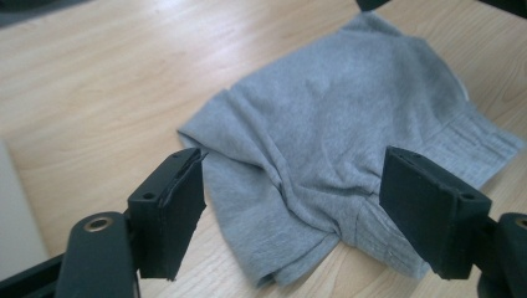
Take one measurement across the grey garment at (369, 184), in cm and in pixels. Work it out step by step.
Actual size ~ 20.7 cm
Opposite edges: (296, 51), (421, 277)
Size in pixels = sqrt((421 - 296)**2 + (277 - 51)**2) = 258 px
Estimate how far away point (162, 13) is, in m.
0.360
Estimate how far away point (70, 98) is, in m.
0.268
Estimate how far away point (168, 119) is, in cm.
25.4
